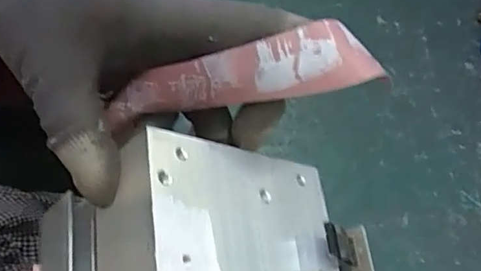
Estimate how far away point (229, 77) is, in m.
0.21
